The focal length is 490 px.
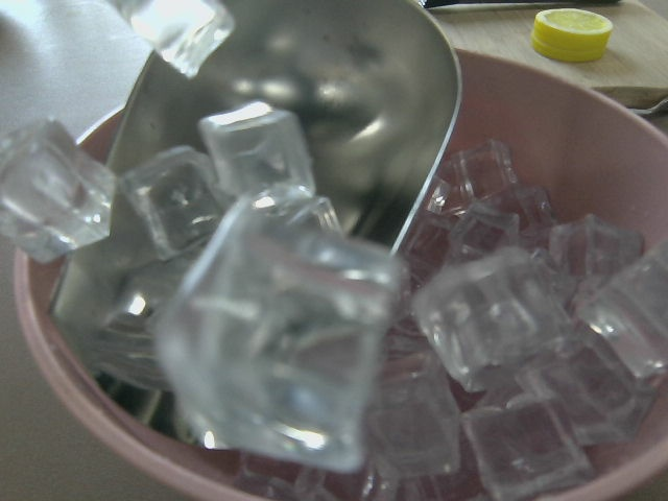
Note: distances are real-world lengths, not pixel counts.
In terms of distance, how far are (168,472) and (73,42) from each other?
0.506 m

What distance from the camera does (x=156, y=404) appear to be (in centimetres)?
12.0

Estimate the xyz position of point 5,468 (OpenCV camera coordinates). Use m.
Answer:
(-0.124, 0.081, 0.182)

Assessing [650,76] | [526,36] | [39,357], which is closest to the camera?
[39,357]

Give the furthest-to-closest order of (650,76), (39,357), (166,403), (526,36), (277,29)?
1. (526,36)
2. (650,76)
3. (277,29)
4. (166,403)
5. (39,357)

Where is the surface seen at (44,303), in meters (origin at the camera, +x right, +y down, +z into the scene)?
(-0.069, 0.012, 0.115)

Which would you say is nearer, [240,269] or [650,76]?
[240,269]

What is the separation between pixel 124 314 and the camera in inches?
5.04

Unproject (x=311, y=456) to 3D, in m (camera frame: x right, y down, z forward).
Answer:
(-0.005, 0.045, 0.108)

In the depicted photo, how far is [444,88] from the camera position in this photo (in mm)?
155

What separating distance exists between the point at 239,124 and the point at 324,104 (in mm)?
54

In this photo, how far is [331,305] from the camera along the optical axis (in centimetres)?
11.3

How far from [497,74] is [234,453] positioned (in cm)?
17.8

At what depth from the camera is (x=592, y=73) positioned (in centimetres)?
37.0

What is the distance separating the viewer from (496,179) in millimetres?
210

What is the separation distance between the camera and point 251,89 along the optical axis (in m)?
0.173

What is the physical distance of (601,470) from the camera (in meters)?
0.103

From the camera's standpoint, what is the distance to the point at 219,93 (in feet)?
0.558

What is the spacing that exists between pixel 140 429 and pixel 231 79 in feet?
0.399

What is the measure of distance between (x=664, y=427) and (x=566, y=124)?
0.415ft

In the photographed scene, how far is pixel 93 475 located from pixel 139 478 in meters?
0.017

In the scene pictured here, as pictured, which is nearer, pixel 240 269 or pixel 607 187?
pixel 240 269

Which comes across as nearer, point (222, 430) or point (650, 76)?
point (222, 430)
